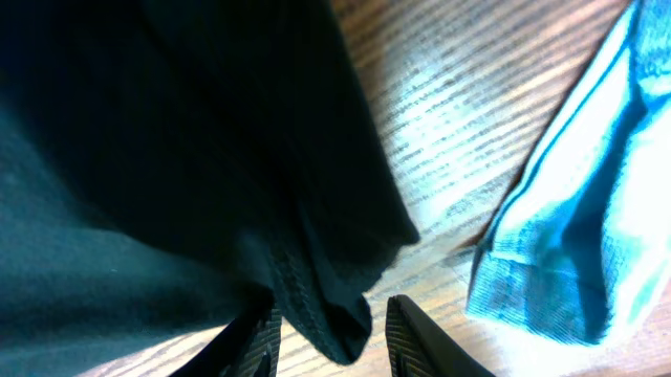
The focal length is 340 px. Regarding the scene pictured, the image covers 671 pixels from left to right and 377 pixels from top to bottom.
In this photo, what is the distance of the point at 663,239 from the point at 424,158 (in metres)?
0.053

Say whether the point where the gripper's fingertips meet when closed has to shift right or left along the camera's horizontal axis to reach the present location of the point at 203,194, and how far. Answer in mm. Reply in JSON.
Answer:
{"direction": "left", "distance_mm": 29}

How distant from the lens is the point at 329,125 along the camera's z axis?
0.224 ft

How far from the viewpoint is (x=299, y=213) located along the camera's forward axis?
8.1 cm

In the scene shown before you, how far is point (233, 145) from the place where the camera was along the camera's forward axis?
0.070m

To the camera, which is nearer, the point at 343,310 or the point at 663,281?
the point at 663,281

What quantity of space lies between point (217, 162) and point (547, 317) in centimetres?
9.1

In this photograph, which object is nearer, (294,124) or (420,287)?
(294,124)

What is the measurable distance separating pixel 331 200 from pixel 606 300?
0.068m

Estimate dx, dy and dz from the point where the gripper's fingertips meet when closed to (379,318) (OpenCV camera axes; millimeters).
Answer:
(17, 13, 27)

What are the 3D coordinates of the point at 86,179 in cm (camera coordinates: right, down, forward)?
(-5.3, -0.2, 7.3)

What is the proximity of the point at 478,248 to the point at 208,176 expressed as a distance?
0.075m

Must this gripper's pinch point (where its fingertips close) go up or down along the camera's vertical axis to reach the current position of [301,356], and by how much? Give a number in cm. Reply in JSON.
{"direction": "down", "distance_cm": 3.4}

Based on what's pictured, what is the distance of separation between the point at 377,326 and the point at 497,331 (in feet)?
0.165

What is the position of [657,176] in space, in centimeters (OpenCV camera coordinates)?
(6.5, -0.2, 6.8)

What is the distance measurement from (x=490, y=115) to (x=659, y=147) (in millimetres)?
31

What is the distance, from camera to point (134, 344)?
4.63 inches

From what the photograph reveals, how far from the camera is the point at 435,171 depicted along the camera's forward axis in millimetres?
79

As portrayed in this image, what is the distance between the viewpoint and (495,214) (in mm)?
90

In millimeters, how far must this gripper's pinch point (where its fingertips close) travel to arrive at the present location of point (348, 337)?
26

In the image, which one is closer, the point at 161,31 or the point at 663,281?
the point at 161,31

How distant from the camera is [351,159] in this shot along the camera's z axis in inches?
2.92

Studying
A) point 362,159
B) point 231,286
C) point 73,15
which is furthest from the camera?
point 231,286

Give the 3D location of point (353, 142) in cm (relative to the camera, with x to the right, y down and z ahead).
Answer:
(0.5, -0.9, 7.2)

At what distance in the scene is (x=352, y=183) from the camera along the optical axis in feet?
0.257

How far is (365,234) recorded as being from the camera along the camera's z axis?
0.087 m

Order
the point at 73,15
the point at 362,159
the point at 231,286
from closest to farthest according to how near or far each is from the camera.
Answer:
the point at 73,15 < the point at 362,159 < the point at 231,286
